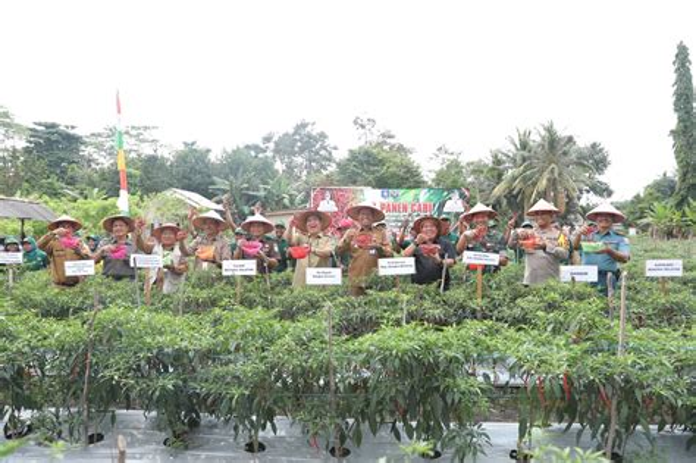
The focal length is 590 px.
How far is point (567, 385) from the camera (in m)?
3.244
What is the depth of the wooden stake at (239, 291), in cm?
649.8
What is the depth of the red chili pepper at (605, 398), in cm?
331.1
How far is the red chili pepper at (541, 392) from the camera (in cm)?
332.0
